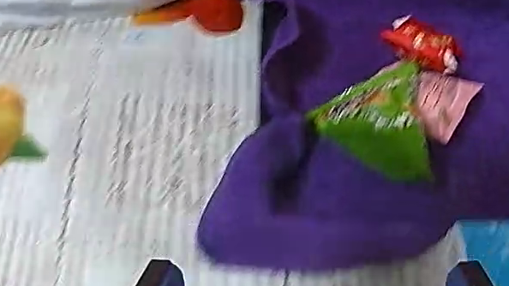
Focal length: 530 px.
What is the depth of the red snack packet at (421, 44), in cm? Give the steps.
Real size ≈ 4.8 cm
Edge pixels: (390, 28), (458, 63)
Size in pixels = √((458 - 390)² + (63 - 28)²) = 76 px
Distance from the camera = focal length · real size / size in pixels = 530 · 4.8 / 76 = 33.5 cm
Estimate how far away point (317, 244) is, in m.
0.255
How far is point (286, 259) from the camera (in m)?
0.263
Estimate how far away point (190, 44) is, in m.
0.351
